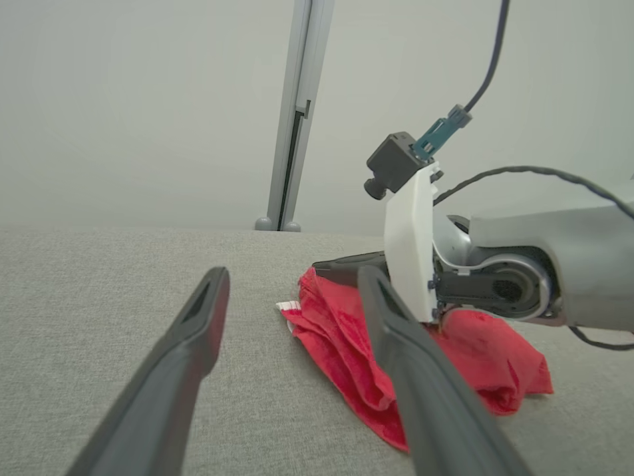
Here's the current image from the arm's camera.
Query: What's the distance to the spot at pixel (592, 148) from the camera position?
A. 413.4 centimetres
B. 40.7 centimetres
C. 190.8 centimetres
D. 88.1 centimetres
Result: D
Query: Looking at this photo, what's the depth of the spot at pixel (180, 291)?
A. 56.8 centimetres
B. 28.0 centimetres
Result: B
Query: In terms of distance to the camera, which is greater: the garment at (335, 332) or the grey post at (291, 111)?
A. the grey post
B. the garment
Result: A
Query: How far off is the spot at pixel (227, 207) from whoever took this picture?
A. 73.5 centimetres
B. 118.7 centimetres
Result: A
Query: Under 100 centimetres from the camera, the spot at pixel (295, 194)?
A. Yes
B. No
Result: A
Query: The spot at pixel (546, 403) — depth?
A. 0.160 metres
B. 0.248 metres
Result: B
